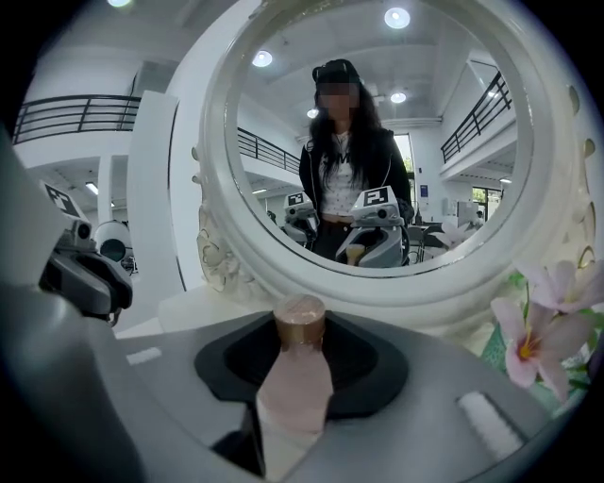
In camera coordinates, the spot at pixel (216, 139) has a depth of 20 cm.
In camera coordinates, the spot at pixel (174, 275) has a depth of 68 cm.
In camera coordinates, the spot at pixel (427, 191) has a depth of 405 cm.
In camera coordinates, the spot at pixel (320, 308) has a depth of 9 cm.
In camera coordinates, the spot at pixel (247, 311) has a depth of 21 cm.
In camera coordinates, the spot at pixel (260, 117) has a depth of 319 cm.
